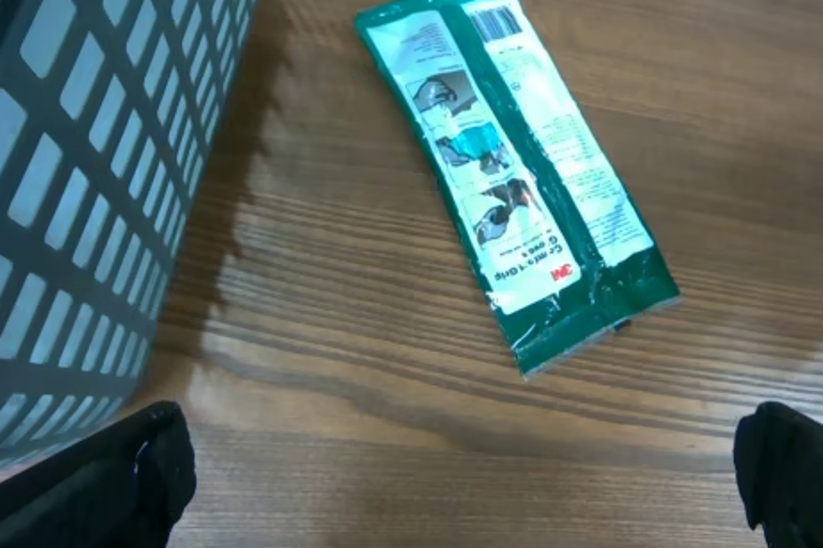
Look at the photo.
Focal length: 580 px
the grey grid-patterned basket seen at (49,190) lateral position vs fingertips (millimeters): left 139
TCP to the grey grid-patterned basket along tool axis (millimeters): 104
